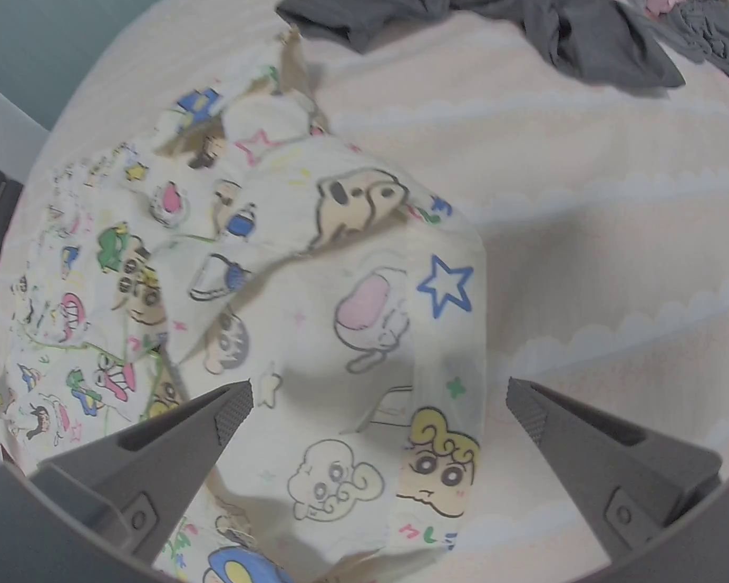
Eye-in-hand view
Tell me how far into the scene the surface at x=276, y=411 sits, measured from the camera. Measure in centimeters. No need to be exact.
13 centimeters
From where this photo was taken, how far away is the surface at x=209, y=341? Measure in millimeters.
150 millimeters
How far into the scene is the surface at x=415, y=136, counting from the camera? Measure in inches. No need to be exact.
6 inches
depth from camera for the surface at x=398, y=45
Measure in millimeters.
166 millimeters
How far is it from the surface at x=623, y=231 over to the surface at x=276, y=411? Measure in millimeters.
209 millimeters
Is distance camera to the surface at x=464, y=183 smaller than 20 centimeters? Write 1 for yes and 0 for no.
1
